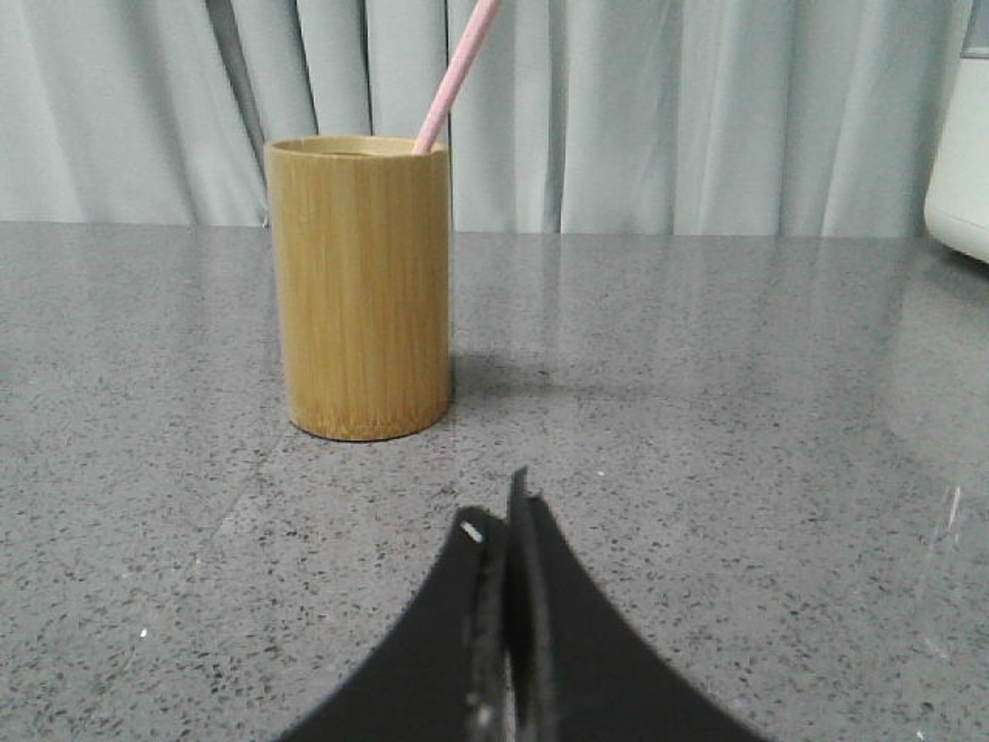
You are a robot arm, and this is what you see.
[request] Camera-to-tall bamboo cylinder range?
[reply] 12.8 inches
[request] displacement to the pale pink chopstick, fingertip origin, gripper axes
[reply] left: 0.7 inches / up: 2.7 inches / forward: 9.4 inches
[request] On which side, left or right, of the fingers is the tall bamboo cylinder?
[reply] left
